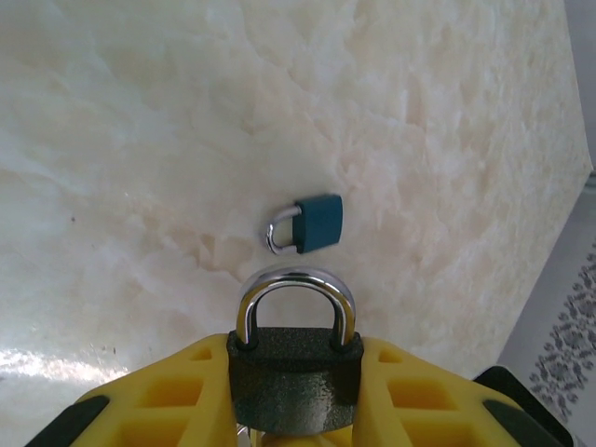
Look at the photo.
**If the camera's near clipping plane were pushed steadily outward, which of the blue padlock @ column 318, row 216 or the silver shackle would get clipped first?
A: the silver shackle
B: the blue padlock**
A

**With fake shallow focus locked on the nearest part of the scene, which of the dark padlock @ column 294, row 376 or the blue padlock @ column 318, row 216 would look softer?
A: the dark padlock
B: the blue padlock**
B

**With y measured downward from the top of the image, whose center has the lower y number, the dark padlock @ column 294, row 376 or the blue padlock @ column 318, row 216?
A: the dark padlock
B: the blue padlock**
B

